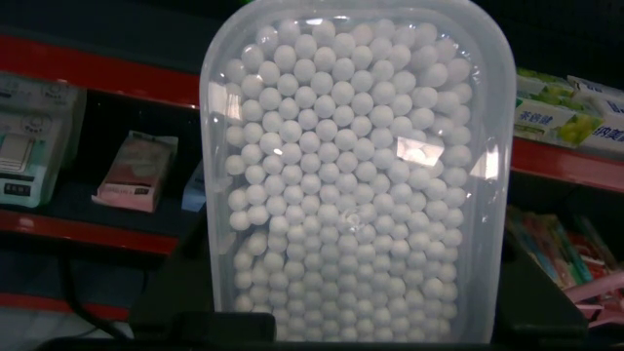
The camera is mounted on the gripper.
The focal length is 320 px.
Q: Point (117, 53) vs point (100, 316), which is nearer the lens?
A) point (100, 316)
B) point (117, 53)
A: B
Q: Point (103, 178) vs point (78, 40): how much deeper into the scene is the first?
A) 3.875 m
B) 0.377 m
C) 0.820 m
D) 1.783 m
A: B
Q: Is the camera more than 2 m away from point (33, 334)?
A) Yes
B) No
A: B
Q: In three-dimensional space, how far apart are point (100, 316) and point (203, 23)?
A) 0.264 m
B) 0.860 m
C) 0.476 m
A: B
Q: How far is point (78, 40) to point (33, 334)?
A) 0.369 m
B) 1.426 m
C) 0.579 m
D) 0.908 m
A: D
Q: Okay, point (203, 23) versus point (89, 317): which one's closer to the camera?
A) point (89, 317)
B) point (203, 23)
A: B
